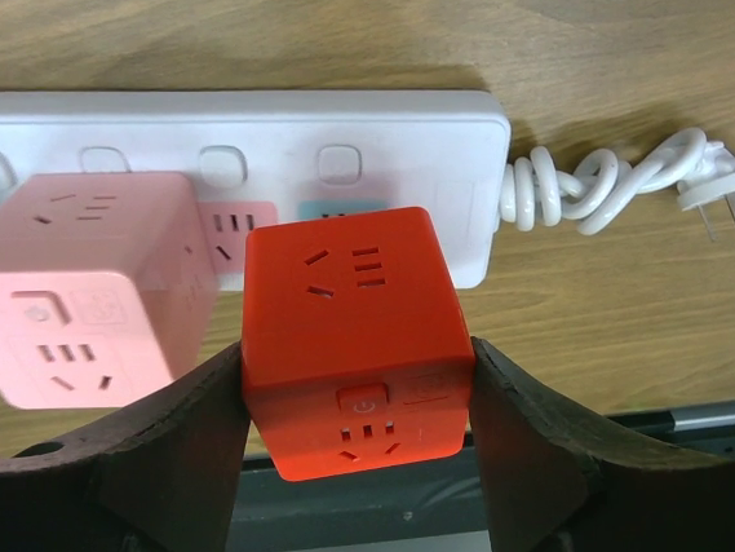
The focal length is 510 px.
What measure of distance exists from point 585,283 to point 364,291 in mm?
169

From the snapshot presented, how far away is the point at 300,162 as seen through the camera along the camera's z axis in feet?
0.61

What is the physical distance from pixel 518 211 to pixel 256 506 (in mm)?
308

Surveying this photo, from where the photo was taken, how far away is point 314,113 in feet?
0.59

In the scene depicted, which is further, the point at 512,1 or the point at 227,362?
the point at 512,1

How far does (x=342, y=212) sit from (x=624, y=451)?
0.481 feet

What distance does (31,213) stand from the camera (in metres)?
0.17

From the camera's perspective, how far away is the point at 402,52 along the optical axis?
0.19 m

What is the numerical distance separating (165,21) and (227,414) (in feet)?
0.47

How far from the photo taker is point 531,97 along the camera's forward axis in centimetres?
20.3

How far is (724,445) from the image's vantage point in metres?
0.37

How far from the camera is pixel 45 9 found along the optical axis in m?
0.18

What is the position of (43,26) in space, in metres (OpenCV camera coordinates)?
(-0.114, -0.088, 0.182)

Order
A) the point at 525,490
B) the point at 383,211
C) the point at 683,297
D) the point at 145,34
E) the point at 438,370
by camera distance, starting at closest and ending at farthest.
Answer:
the point at 525,490 < the point at 438,370 < the point at 383,211 < the point at 145,34 < the point at 683,297

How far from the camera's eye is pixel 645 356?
0.30 metres

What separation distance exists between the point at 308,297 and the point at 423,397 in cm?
4.1

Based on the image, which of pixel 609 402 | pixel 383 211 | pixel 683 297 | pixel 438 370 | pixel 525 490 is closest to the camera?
pixel 525 490

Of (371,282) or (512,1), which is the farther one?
(512,1)

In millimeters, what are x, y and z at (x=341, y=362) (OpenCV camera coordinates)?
(-6, 21, 125)

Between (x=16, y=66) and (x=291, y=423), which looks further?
(x=16, y=66)

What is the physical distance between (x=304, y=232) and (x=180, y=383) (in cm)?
6.3

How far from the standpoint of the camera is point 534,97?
203 millimetres

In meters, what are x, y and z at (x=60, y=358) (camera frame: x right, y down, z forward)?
(-0.096, 0.026, 0.160)
